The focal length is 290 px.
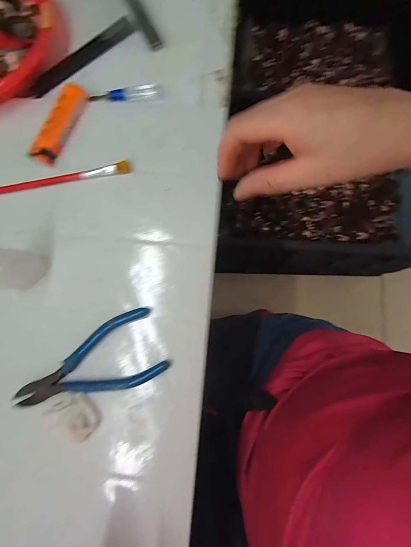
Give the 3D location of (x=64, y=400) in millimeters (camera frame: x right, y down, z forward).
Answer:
(-117, 105, 242)

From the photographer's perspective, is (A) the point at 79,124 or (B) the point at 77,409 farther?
(A) the point at 79,124

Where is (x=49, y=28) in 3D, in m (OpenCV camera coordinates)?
(-0.148, -0.233, 0.279)

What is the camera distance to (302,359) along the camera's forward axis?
0.361 metres

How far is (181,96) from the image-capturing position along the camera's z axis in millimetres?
292

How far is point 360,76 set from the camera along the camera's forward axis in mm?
846

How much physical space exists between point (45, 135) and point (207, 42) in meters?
0.185

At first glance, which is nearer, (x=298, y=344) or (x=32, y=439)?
(x=32, y=439)

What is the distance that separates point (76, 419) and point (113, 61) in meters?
0.333

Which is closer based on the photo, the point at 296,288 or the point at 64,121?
the point at 64,121

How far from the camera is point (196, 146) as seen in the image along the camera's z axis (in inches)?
10.90

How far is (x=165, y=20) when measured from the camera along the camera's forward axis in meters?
0.299

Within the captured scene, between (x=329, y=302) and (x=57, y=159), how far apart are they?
877 mm

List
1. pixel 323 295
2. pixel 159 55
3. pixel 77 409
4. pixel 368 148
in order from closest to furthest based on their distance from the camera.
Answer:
pixel 368 148
pixel 77 409
pixel 159 55
pixel 323 295

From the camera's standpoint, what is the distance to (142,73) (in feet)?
0.966

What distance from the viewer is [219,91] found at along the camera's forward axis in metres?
0.289

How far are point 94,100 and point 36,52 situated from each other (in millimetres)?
62

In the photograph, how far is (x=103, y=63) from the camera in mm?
291

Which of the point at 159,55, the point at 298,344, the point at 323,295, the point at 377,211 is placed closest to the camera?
the point at 159,55

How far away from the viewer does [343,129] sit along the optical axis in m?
0.183

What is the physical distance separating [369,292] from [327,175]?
0.944m

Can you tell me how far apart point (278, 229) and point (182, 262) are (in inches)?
21.21

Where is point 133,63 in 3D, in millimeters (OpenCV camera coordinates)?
(-73, -211, 294)
